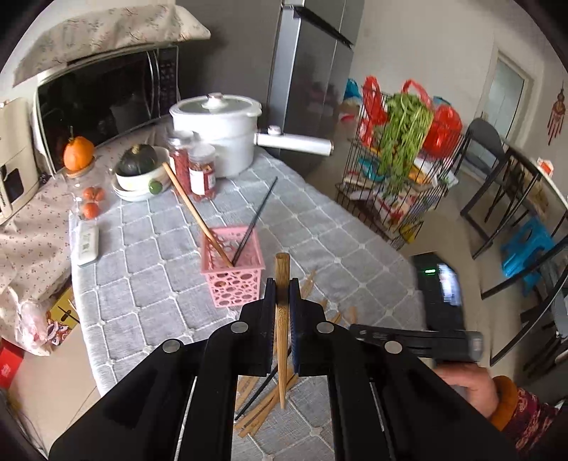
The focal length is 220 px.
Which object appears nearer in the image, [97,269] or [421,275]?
[421,275]

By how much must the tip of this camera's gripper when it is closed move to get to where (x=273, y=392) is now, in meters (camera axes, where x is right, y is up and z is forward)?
(-0.013, -0.173, 0.096)

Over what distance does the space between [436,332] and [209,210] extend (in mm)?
451

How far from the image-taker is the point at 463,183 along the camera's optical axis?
5.650 feet

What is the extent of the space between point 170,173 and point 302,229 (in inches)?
11.19

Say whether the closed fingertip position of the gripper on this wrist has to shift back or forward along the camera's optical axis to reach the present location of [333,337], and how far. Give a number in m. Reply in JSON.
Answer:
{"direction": "back", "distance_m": 0.056}

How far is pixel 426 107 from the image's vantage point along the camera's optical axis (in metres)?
0.37

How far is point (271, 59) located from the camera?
52.5 centimetres

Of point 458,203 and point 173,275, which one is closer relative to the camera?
point 173,275

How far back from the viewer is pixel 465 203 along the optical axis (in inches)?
55.73

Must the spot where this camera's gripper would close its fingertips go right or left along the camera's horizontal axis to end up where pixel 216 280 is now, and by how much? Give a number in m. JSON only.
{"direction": "left", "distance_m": 0.084}

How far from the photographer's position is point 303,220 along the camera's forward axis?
1.552 ft

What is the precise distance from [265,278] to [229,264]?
84 mm

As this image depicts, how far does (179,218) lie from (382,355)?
0.45 metres

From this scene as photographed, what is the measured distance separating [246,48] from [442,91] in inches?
96.17

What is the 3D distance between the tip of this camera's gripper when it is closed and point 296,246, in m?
0.29

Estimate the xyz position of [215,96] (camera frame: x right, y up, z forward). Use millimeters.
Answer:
(-168, 333, 446)

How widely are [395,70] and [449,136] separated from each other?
7.609 feet

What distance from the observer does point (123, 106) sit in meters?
0.41

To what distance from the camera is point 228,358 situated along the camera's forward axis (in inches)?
2.41

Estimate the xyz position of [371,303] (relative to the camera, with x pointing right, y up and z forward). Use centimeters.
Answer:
(15.0, -12.3, 34.1)

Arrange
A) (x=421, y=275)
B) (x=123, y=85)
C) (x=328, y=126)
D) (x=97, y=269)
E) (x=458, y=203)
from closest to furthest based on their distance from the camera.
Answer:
1. (x=421, y=275)
2. (x=97, y=269)
3. (x=123, y=85)
4. (x=328, y=126)
5. (x=458, y=203)

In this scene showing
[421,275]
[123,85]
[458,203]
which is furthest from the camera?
[458,203]

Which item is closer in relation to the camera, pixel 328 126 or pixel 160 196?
pixel 160 196

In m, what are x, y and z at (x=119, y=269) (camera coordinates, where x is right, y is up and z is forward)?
(-0.300, -0.069, 0.312)

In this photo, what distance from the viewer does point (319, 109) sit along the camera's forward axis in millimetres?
898

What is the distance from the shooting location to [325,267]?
0.39m
